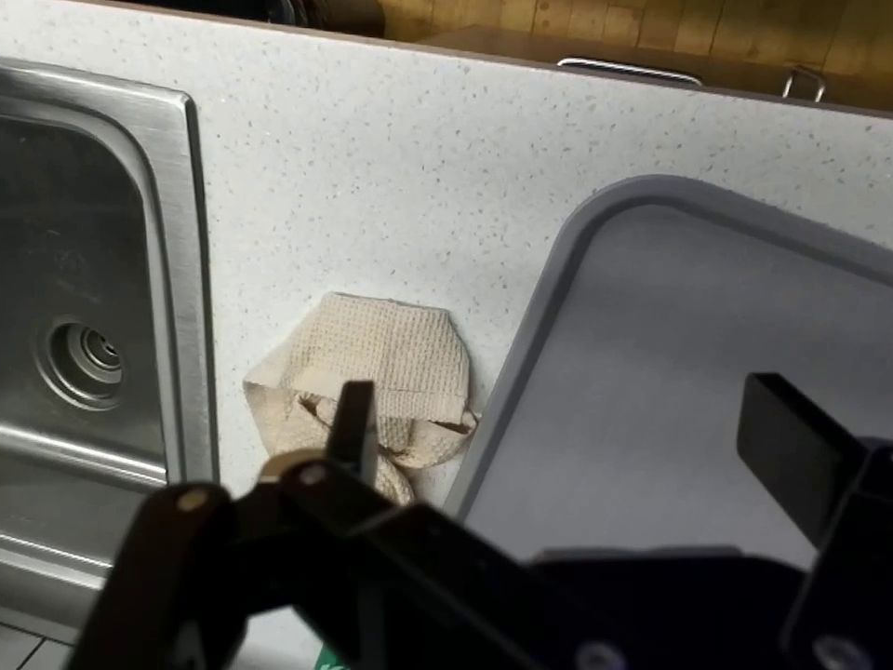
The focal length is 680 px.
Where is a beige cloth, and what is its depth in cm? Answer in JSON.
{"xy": [381, 341], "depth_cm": 44.3}
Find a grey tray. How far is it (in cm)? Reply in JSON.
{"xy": [704, 289], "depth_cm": 40.2}
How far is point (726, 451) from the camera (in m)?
0.446
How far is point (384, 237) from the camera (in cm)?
43.6
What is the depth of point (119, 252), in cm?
64.4
